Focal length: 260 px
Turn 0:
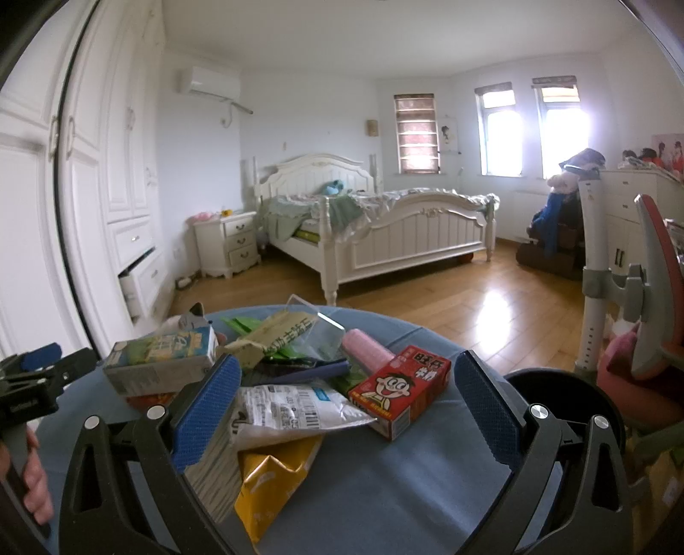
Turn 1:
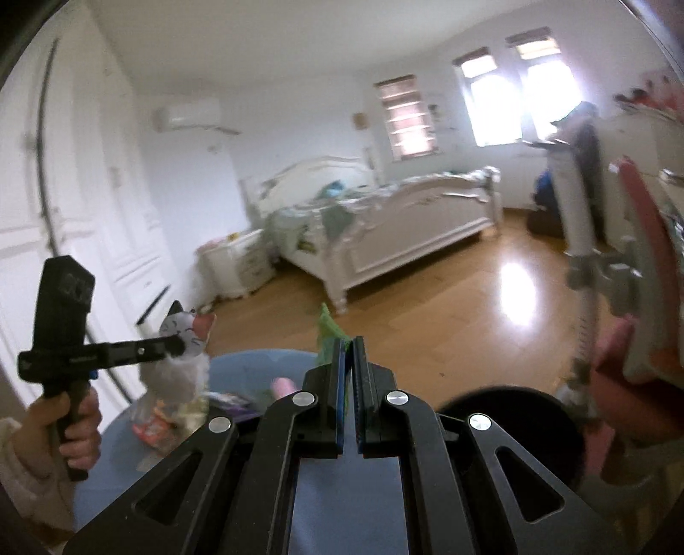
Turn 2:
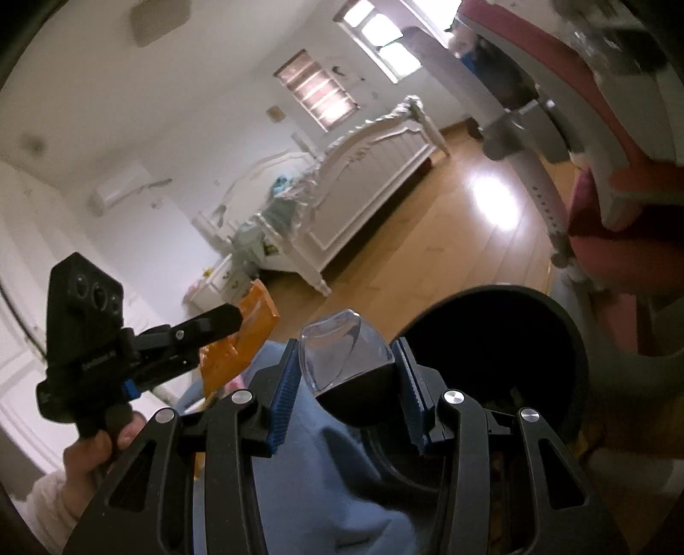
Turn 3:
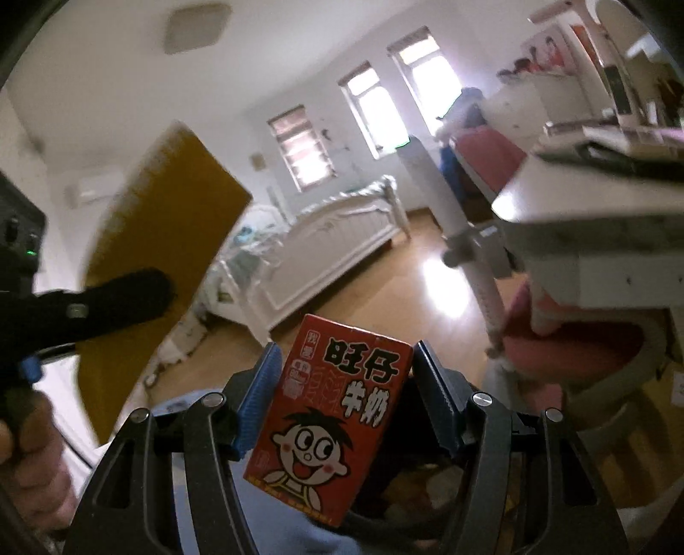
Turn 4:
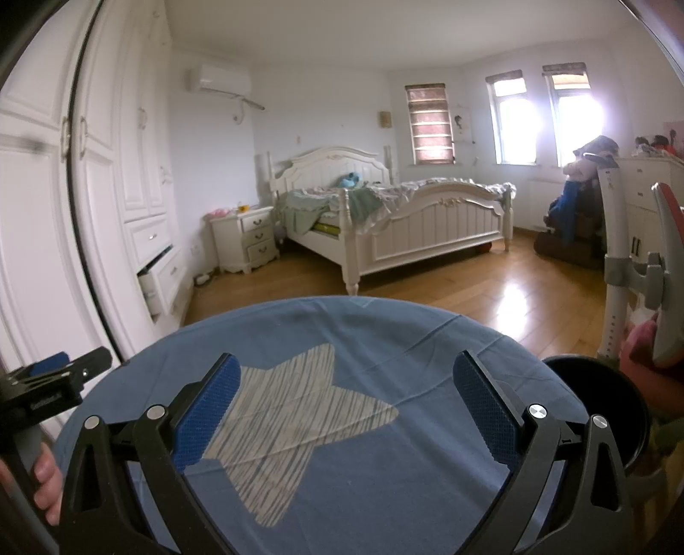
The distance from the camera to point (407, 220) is 1.7 metres.
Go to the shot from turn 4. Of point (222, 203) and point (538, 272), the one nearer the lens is point (538, 272).
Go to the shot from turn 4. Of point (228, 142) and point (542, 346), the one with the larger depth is point (228, 142).
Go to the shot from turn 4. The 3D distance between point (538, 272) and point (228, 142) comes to 3.4 metres.
